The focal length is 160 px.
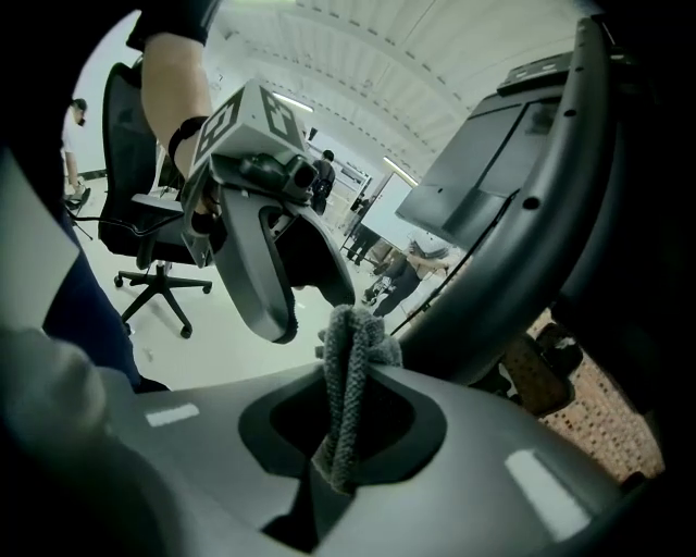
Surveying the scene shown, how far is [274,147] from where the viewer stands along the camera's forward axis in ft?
0.302

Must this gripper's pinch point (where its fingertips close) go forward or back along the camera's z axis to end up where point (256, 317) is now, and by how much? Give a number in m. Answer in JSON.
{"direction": "back", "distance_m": 0.034}

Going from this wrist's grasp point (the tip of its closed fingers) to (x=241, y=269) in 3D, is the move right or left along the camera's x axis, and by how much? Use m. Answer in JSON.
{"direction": "left", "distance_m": 0.044}

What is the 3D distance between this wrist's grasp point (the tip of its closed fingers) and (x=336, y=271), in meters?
0.072

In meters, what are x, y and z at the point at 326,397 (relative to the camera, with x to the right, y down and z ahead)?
(-0.013, 0.069, 0.083)

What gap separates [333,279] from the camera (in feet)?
0.487

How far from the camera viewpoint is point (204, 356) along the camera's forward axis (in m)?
0.664

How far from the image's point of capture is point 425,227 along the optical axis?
32.4 cm

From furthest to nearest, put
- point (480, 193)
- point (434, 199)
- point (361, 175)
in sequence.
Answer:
1. point (361, 175)
2. point (434, 199)
3. point (480, 193)

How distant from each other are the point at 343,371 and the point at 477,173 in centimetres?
41.1

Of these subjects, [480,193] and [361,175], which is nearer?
[480,193]

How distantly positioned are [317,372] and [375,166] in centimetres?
529.3

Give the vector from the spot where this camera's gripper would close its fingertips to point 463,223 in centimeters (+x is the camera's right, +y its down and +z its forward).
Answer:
(20.0, -14.6, 13.0)

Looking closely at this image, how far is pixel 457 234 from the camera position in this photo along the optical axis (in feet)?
0.807

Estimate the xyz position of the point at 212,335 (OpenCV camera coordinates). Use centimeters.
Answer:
(-80.1, 33.3, 77.7)

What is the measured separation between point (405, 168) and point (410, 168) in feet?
0.512

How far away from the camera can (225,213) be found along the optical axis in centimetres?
7.2

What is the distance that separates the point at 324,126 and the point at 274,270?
550.0 cm

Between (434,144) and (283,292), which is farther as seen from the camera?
(434,144)

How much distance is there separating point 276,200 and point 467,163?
435 millimetres

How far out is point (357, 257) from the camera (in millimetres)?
3375

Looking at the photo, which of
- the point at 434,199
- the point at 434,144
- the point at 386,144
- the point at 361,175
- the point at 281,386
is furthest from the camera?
the point at 361,175

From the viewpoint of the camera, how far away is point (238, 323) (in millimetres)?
957

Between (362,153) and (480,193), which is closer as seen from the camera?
(480,193)

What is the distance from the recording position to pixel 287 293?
0.265 feet

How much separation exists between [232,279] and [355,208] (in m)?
4.919

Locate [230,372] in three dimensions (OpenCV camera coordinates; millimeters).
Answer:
(-633, 500, 695)
